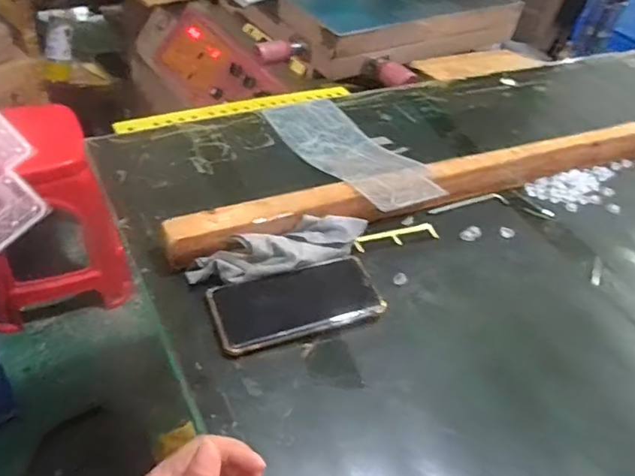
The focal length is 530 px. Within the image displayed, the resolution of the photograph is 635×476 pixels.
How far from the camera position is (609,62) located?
1043mm

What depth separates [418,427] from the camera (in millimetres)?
470

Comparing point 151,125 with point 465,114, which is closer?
point 151,125

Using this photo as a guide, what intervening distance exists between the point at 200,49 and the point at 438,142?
0.693 metres

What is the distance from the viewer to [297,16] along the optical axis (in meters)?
0.971

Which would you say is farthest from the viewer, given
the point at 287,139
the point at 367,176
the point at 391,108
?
the point at 391,108

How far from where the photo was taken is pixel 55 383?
1.195 metres

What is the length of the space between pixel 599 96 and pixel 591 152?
0.281 m

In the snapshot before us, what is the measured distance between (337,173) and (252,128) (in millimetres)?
159

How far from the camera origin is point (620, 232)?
691mm

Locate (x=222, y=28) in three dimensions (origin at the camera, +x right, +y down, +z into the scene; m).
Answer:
(-0.222, -0.489, 1.233)

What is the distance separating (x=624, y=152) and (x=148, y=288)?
27.26 inches

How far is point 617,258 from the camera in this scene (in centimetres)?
66.1

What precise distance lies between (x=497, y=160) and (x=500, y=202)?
55mm

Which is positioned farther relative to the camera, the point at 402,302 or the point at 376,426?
the point at 402,302

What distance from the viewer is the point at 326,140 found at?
731 mm

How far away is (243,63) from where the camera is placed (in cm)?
115.0

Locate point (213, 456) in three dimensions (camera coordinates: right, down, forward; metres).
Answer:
(-0.062, 0.129, 0.311)

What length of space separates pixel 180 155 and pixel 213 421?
0.356 metres

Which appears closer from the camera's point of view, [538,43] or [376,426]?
[376,426]

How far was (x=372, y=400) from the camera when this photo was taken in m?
0.476

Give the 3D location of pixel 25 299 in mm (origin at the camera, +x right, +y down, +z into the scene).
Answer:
(-740, 155, 1309)

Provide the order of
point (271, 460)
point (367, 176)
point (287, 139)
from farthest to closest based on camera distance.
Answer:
point (287, 139) → point (367, 176) → point (271, 460)
